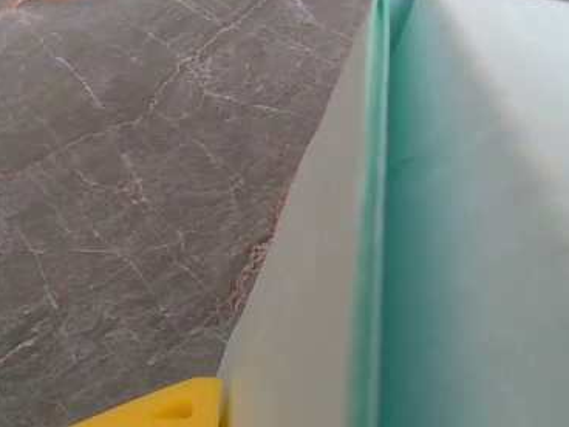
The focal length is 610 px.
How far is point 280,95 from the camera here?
17.8 centimetres

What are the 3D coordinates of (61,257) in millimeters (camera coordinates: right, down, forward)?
(-51, 10, 136)

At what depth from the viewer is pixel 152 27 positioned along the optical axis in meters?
0.179

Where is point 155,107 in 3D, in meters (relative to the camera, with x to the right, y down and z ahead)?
(-0.036, -0.029, 0.164)

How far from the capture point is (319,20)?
19.9cm

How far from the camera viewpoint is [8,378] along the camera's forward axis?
12.0 centimetres

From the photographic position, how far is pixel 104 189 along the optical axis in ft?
0.484

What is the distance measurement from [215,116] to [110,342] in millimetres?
69

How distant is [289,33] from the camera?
0.193m

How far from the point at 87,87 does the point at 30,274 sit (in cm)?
5.7

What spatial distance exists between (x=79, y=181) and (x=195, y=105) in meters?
0.040

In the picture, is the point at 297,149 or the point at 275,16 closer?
the point at 297,149

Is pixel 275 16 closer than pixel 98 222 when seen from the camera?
No

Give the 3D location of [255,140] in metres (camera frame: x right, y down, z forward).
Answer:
(-0.008, -0.020, 0.167)

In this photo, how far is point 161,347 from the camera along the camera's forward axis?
0.432 ft

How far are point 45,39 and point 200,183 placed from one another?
64 mm

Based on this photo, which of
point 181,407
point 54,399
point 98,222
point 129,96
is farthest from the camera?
point 129,96

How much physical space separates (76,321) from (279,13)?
119mm

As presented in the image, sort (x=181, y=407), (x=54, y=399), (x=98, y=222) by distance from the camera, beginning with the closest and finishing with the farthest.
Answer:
(x=181, y=407) → (x=54, y=399) → (x=98, y=222)

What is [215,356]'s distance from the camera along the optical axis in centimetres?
13.3

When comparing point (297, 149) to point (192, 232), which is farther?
point (297, 149)

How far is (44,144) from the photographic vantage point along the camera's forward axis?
0.489 ft
